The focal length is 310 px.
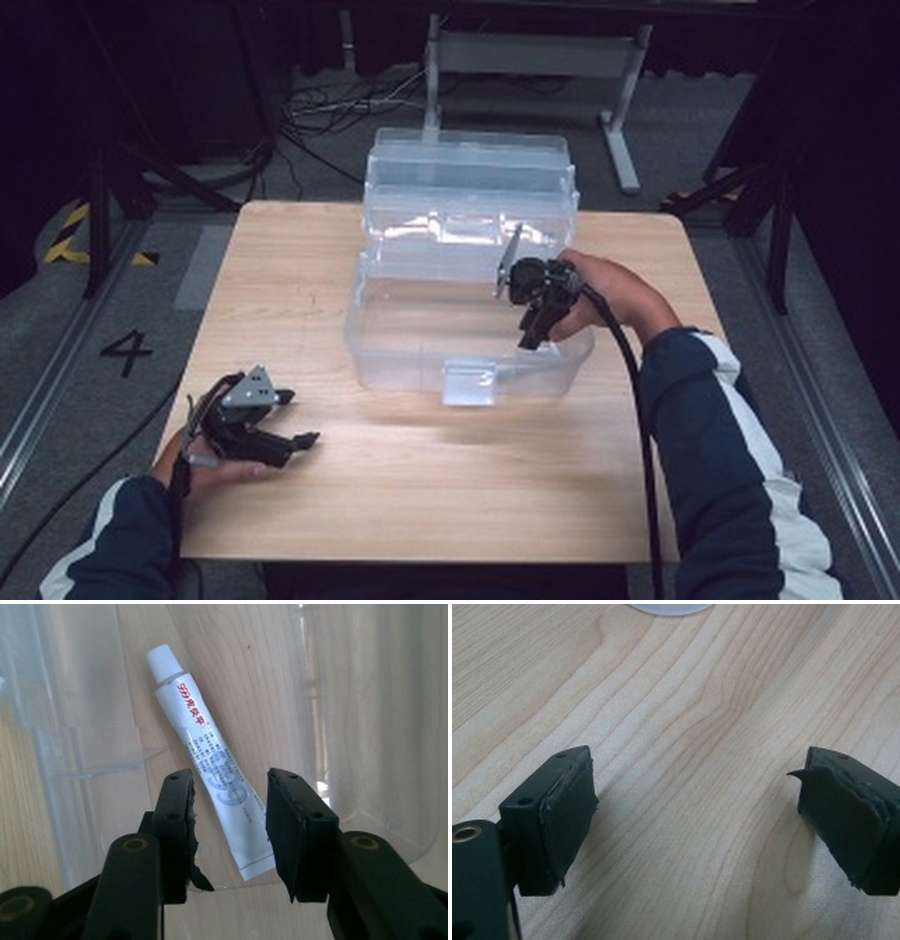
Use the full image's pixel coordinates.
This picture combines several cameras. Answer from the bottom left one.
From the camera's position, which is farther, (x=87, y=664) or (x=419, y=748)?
(x=419, y=748)

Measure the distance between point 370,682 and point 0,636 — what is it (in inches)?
8.24

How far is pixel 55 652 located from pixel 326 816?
0.548 ft

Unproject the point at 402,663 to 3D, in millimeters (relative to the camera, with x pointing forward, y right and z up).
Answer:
(178, 101, 62)

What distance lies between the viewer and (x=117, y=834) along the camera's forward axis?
0.182m

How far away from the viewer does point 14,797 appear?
174 millimetres

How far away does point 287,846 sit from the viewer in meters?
0.084

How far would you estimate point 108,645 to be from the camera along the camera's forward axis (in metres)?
0.165

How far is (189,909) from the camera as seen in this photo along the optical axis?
0.194m

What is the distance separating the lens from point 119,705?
0.559 ft

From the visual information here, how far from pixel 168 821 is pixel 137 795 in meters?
0.113

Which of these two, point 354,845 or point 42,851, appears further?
point 42,851

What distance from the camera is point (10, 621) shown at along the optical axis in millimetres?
159

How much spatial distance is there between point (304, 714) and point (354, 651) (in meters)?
0.044

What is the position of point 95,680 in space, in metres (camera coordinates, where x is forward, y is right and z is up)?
(0.167, -0.072, 0.052)

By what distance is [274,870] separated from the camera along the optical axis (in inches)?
7.61

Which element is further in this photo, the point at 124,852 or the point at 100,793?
the point at 100,793
